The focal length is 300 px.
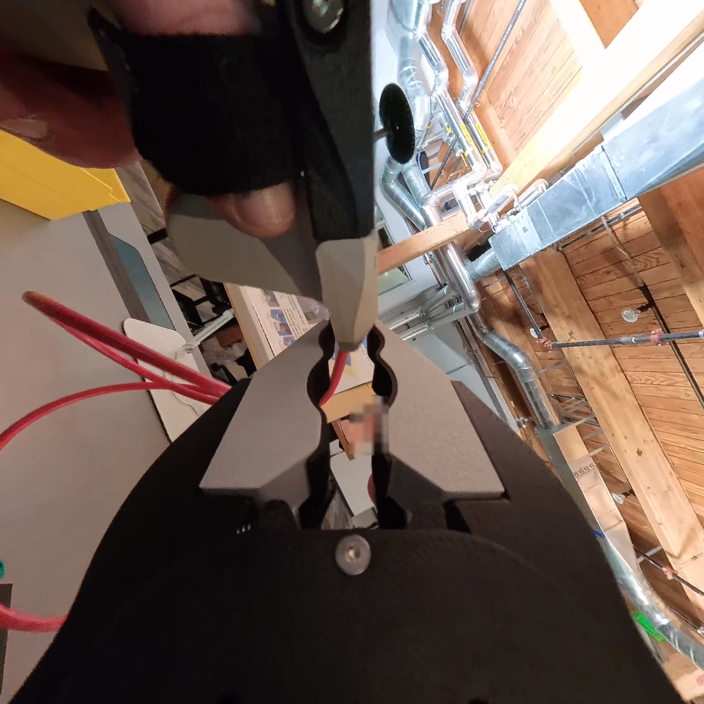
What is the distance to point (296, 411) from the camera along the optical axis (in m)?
0.083

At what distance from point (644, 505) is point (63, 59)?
4436mm

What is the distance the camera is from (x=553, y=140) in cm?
196.7

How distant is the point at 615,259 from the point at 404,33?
276.9cm

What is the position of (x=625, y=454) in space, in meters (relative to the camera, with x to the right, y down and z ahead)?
(2.681, 1.002, 2.897)

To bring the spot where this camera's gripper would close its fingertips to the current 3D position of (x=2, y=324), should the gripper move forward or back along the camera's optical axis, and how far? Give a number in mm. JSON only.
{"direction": "forward", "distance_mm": 129}

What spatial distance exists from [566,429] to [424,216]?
2.722m

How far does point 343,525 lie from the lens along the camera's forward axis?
411.9cm

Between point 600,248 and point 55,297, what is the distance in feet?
11.491

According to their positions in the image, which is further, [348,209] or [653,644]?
[653,644]

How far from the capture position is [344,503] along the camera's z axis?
479.8 centimetres

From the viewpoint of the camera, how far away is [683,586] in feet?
9.958

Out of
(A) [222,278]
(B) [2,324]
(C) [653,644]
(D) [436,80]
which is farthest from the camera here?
(C) [653,644]

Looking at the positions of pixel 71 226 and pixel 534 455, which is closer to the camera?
pixel 534 455

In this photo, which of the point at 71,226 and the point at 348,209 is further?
the point at 71,226

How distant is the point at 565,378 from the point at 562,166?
258.7 centimetres

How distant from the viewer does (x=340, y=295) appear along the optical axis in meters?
0.087

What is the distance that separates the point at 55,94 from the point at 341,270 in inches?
2.97

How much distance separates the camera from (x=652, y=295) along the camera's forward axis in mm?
2375

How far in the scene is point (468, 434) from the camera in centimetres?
7.6

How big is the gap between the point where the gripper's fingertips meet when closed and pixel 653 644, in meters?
6.801

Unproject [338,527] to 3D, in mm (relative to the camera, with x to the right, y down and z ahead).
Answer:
(-170, 2297, 3859)

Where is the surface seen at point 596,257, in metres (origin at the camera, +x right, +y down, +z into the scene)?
(2.211, -0.857, 2.672)

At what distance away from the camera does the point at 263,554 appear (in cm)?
4.9

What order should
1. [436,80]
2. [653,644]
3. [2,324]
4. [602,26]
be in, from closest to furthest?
1. [2,324]
2. [602,26]
3. [436,80]
4. [653,644]

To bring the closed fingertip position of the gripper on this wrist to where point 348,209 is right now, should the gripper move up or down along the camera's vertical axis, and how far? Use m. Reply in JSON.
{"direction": "up", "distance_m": 0.017}

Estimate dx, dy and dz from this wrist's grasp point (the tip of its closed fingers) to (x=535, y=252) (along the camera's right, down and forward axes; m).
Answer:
(1.344, -0.716, 2.015)
